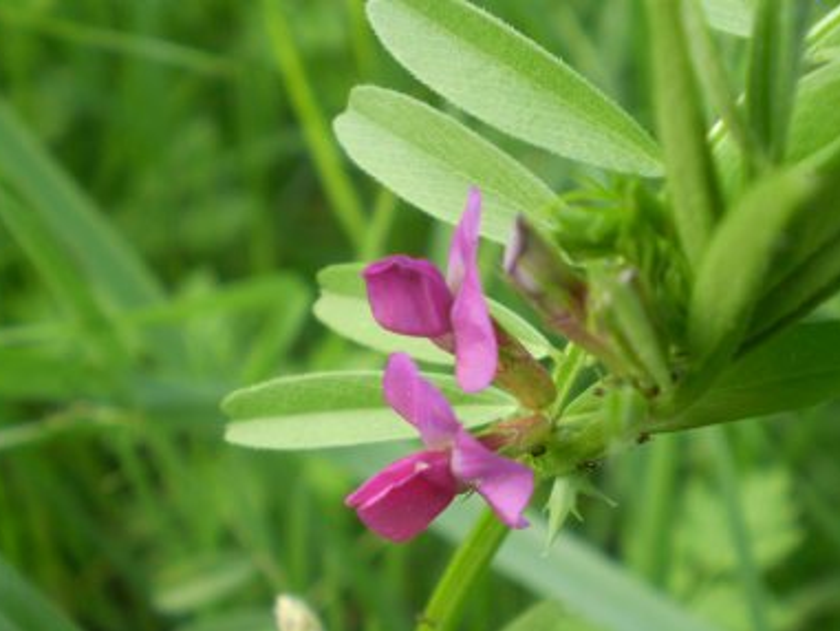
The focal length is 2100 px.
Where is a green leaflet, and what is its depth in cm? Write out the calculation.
Location: (338, 411)
Opposite edges: (228, 415), (514, 402)
Size in pixels = sqrt((514 - 228)**2 + (415 - 402)**2) = 286 px
Physical size ~ 2.4 cm
Distance = focal length * physical size / size in pixels = 2100 * 2.4 / 286 = 17.6 cm
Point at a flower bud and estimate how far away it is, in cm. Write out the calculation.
Location: (554, 292)
Opposite edges: (512, 234), (616, 371)
Size in pixels = sqrt((616 - 512)**2 + (371 - 234)**2) = 172 px
Physical size ~ 1.2 cm
Distance = focal length * physical size / size in pixels = 2100 * 1.2 / 172 = 14.7 cm
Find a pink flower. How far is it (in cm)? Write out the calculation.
Location: (442, 301)
Opposite edges: (422, 259), (479, 389)
Size in pixels = sqrt((479 - 422)**2 + (389 - 259)**2) = 142 px
Physical size ~ 1.0 cm
Distance = focal length * physical size / size in pixels = 2100 * 1.0 / 142 = 14.8 cm
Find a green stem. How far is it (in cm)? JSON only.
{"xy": [444, 612], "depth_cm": 18.0}
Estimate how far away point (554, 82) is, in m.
0.170
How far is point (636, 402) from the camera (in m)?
0.149
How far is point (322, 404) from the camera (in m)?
0.178
